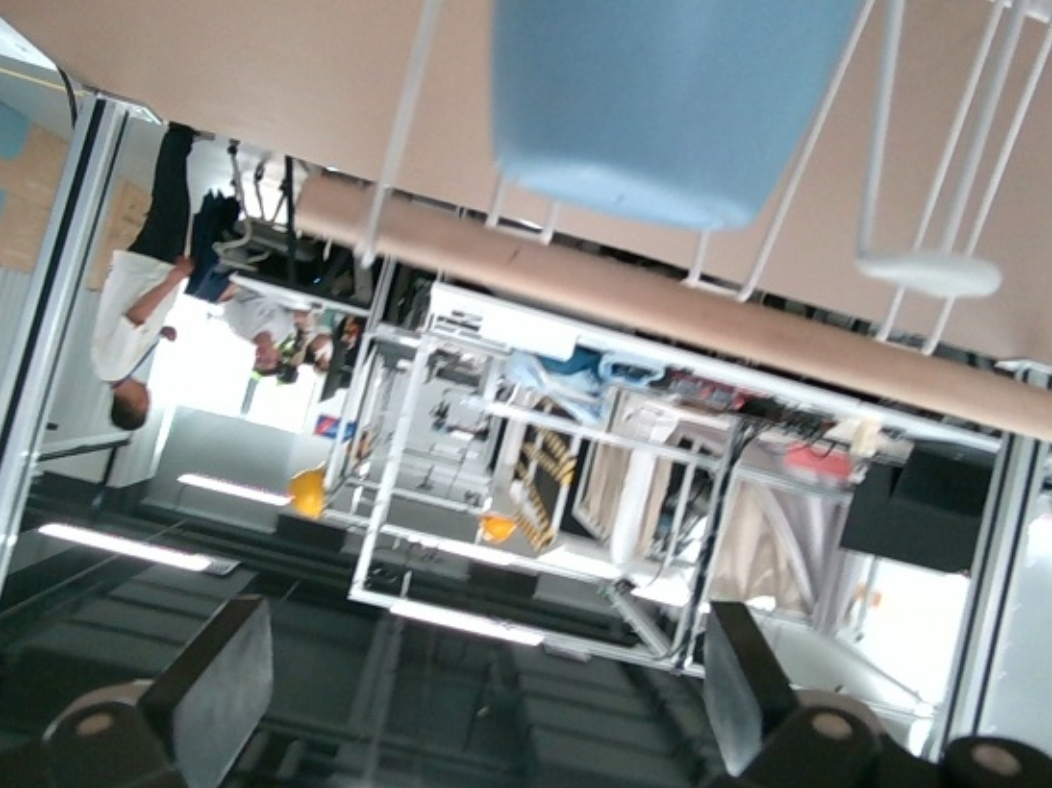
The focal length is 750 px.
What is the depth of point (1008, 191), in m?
0.466
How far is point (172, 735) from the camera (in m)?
0.111
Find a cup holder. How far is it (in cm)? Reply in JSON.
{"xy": [962, 270], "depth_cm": 14.1}
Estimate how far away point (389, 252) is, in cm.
17.7
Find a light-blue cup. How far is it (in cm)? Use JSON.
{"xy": [683, 49], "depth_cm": 13.2}
